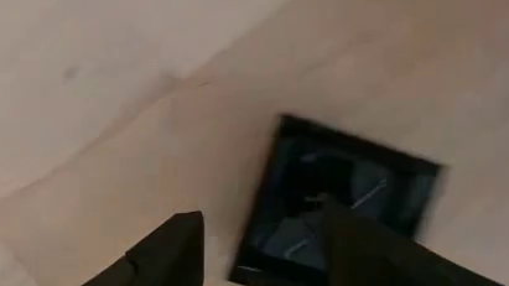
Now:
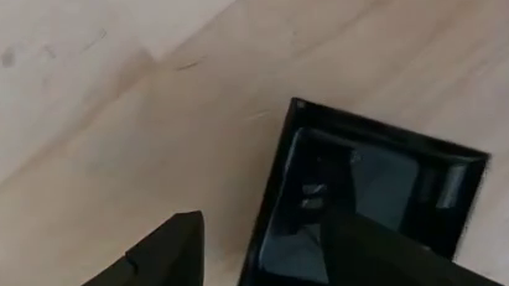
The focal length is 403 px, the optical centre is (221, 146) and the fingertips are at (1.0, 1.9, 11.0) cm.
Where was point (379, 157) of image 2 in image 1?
[354, 164]
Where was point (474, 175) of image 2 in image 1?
[429, 182]
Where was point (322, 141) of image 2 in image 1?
[306, 149]
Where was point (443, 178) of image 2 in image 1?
[408, 184]
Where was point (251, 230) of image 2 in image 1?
[246, 218]
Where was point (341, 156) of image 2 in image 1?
[322, 161]
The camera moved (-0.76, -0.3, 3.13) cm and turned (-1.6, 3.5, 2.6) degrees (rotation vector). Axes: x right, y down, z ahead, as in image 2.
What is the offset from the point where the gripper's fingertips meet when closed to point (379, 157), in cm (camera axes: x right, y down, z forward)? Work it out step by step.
Match in image 1: (354, 164)
Lens distortion: small
Corrected for the turn = (354, 164) rotated by (1.6, -3.5, -2.6) degrees = (328, 147)
Parallax in x = 328 - 379 = -51 px
Pixels from centre = 328 - 221 = 107 px
Depth = (focal length · move right - pixels from centre · move ahead) / parallax = (403 · (-0.76) - 107 · 3.13) / (-51) = (-306.28 - 334.91) / (-51) = -641.19 / (-51) = 12.6 cm
Right of the camera = (x - centre x) · depth / focal length = (379 - 221) · 12.6 / 403 = 4.9 cm
Down from the camera = (y - centre y) · depth / focal length = (157 - 146) · 12.6 / 403 = 0.3 cm
From the fingertips = (right, down, depth) - fingertips = (4.9, 0.3, 12.6) - (1.0, 1.9, 11.0) = (3.9, -1.6, 1.6) cm
Would the fingertips close on that exact spot? no
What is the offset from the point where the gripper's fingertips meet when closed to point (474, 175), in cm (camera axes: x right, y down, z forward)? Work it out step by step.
Match in image 1: (429, 182)
Lens distortion: small
Corrected for the turn = (429, 182) rotated by (1.6, -3.5, -2.6) degrees = (400, 161)
Parallax in x = 400 - 474 = -74 px
Pixels from centre = 400 - 221 = 179 px
Depth = (focal length · move right - pixels from centre · move ahead) / parallax = (403 · (-0.76) - 179 · 3.13) / (-74) = (-306.28 - 560.27) / (-74) = -866.55 / (-74) = 11.7 cm
Right of the camera ≈ 7.5 cm
Down from the camera ≈ 0.8 cm
From the fingertips = (right, down, depth) - fingertips = (7.5, 0.8, 11.7) - (1.0, 1.9, 11.0) = (6.5, -1.1, 0.7) cm
Would the fingertips close on that exact spot? no
